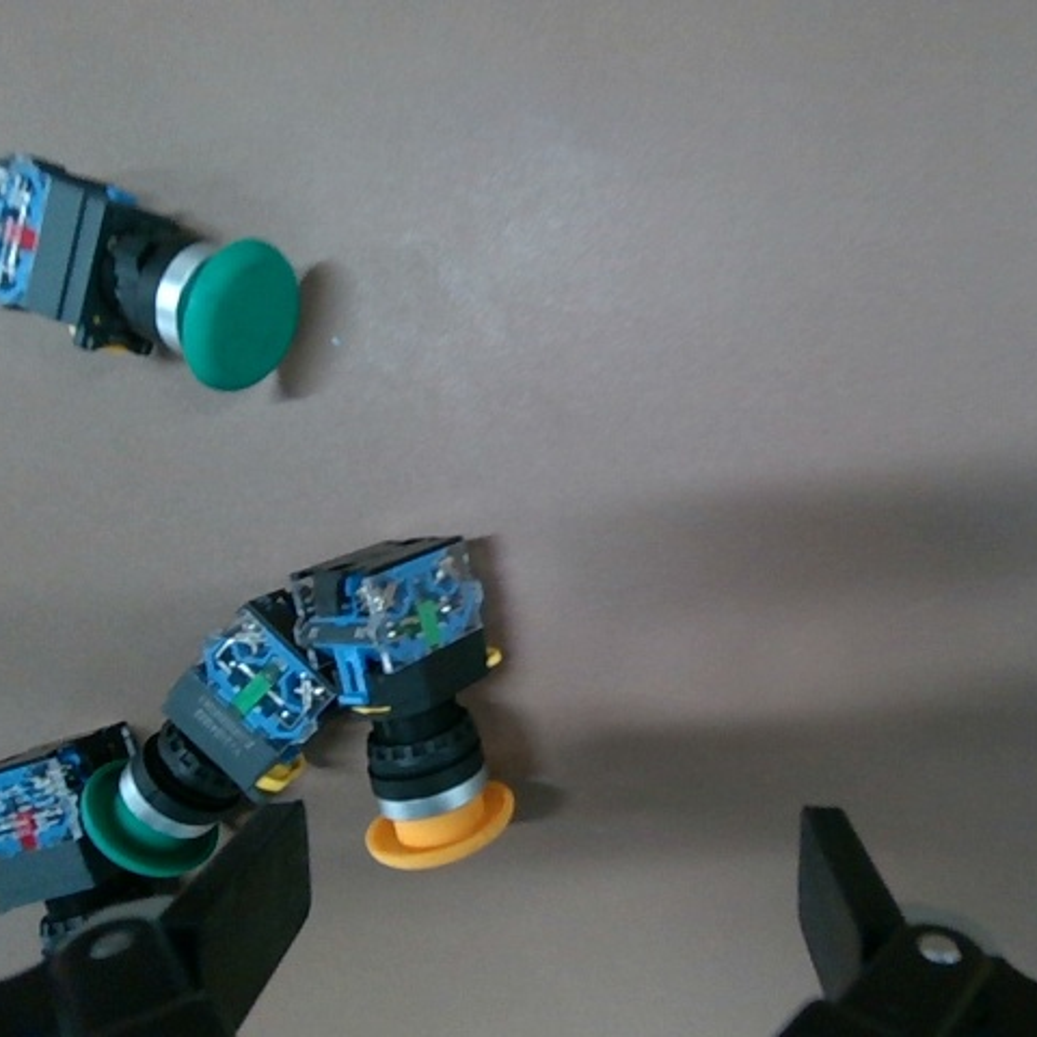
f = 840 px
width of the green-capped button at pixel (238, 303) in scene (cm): 3
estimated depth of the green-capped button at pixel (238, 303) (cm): 20
